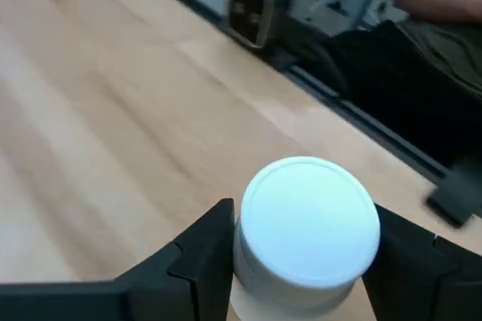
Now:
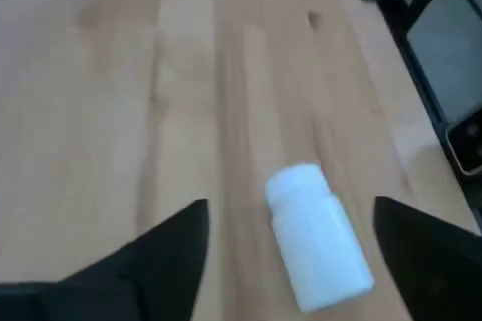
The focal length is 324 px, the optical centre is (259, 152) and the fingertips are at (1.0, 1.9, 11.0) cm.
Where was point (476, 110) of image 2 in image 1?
out of view
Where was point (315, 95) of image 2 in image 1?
[89, 55]
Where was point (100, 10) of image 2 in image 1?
out of view
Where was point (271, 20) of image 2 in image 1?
[3, 12]
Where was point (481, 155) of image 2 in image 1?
[254, 22]
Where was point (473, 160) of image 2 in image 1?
[255, 32]
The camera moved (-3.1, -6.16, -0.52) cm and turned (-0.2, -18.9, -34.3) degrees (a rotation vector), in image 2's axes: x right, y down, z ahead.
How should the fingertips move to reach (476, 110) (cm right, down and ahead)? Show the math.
Same point in image 1: out of view, so can't triangulate
Depth by eye ≈ 23.4 cm
Right of the camera ≈ 15.9 cm
Down from the camera ≈ -3.1 cm
Offset = (right, down, depth) − fingertips = (15.9, -3.1, 23.4) − (1.0, 1.9, 11.0) = (14.9, -5.0, 12.4) cm
Would closing now pinch that exact spot? no
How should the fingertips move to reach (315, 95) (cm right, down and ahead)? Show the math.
Same point in image 1: (89, 55)
Lens distortion: small
With the camera's turn undone = (89, 55) rotated by (0.2, 18.9, 34.3) degrees = (278, 18)
Parallax in y = 18 − 95 = -77 px
Pixels from centre = 18 − 152 = -134 px
Depth = (focal length × move down − pixels from centre × move ahead) / parallax = (324 × (-6.16) − (-134) × (-0.52)) / (-77) = (-1995.84 − 69.68) / (-77) = -2065.52 / (-77) = 26.8 cm
Right of the camera = (x − centre x) × depth / focal length = (315 − 259) × 26.8 / 324 = 4.6 cm
Down from the camera = (y − centre y) × depth / focal length = (95 − 152) × 26.8 / 324 = -4.7 cm
Offset = (right, down, depth) − fingertips = (4.6, -4.7, 26.8) − (1.0, 1.9, 11.0) = (3.6, -6.6, 15.8) cm
Would closing now pinch that exact spot? no
